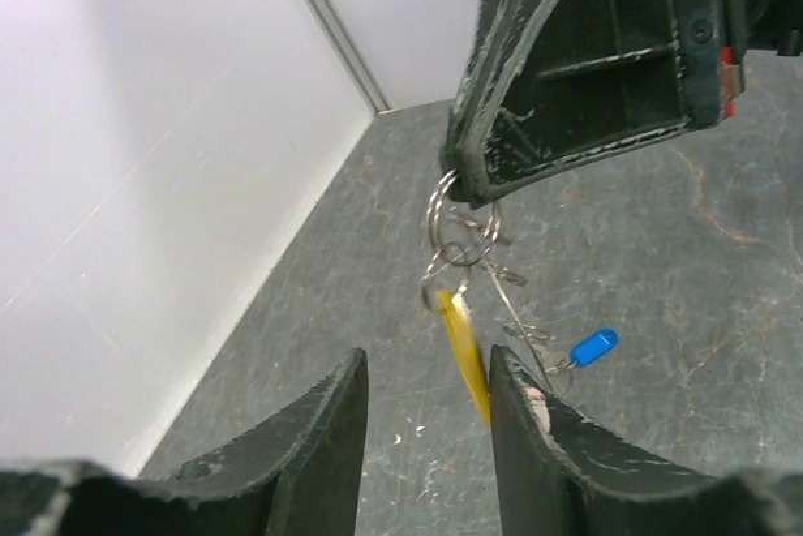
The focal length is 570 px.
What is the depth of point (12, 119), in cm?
61.1
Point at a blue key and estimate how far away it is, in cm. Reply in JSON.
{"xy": [592, 347], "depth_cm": 52.6}
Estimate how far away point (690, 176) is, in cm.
61.4
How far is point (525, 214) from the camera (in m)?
0.69
